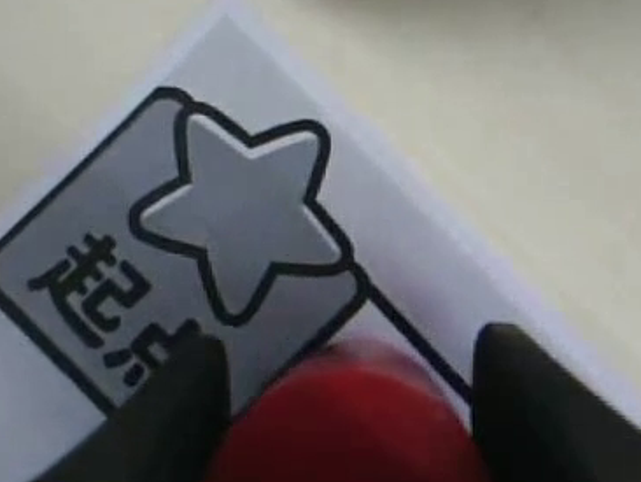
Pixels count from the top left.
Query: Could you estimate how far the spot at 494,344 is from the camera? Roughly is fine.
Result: Roughly 11 centimetres from the viewpoint.
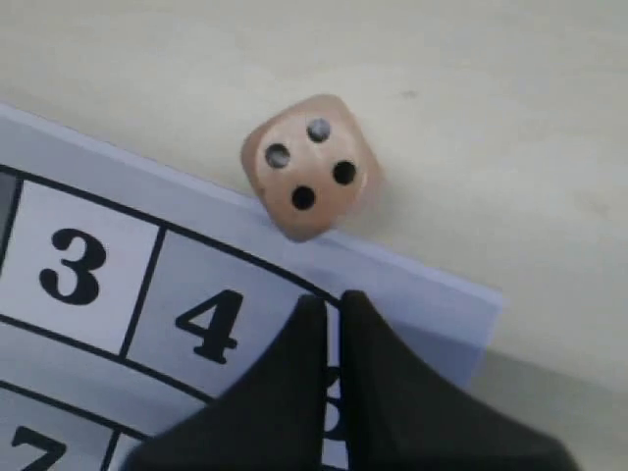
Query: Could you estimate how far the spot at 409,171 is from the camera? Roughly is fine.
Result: Roughly 14 centimetres from the viewpoint.
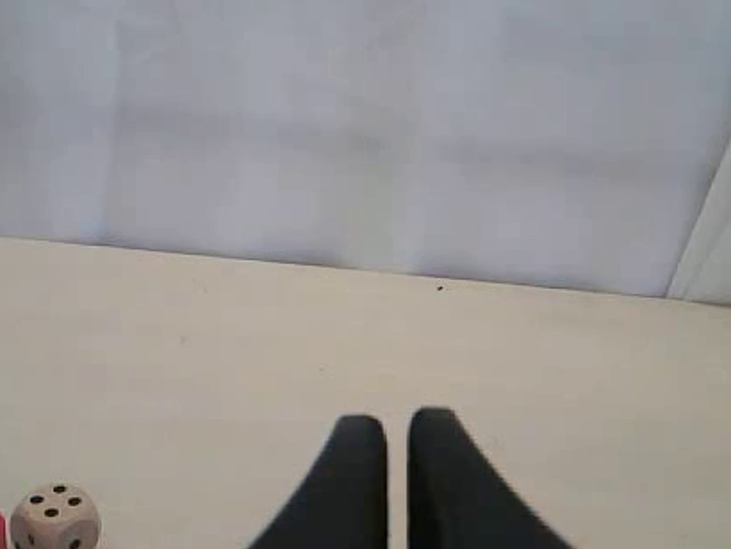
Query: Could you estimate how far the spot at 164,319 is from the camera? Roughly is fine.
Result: Roughly 61 centimetres from the viewpoint.
